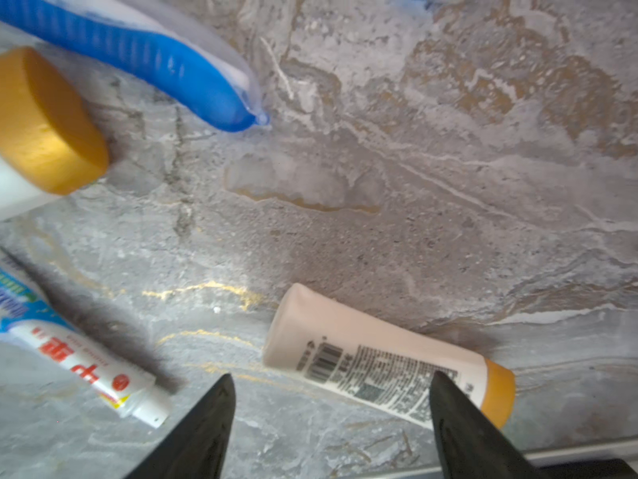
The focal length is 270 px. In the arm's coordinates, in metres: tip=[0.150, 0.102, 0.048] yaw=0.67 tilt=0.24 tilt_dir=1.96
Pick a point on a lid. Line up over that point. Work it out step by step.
Lid: at (152, 411)
Spot straight below the gripper: (334, 359)
Error right in the image ~ -0.087 m
Error up in the image ~ -0.036 m
Image right, in the arm's axes = (cos(yaw), sin(yaw)) = (cos(0.67), sin(0.67)) = (0.784, 0.621)
Image up, in the arm's axes = (-sin(yaw), cos(yaw)) = (-0.621, 0.784)
Move = error right * image right + error up * image up = -0.087 * (0.784, 0.621) + (-0.036) * (-0.621, 0.784) = (-0.046, -0.082) m
Target = tip + move = (0.150, 0.102) + (-0.046, -0.082) = (0.104, 0.020) m
Distance to move = sqrt((-0.046)**2 + (-0.082)**2) = 0.094 m
Lined up before moving (within 0.02 m)? 0.094 >= 0.02, so no
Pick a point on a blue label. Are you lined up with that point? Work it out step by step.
Blue label: at (19, 300)
Spot straight below the gripper: (334, 359)
Error right in the image ~ -0.132 m
Error up in the image ~ 0.020 m
Image right, in the arm's axes = (cos(yaw), sin(yaw)) = (cos(0.67), sin(0.67)) = (0.784, 0.621)
Image up, in the arm's axes = (-sin(yaw), cos(yaw)) = (-0.621, 0.784)
Move = error right * image right + error up * image up = -0.132 * (0.784, 0.621) + 0.020 * (-0.621, 0.784) = (-0.116, -0.066) m
Target = tip + move = (0.150, 0.102) + (-0.116, -0.066) = (0.034, 0.036) m
Distance to move = sqrt((-0.116)**2 + (-0.066)**2) = 0.133 m
Lined up (within 0.02 m)? 0.133 >= 0.02, so no
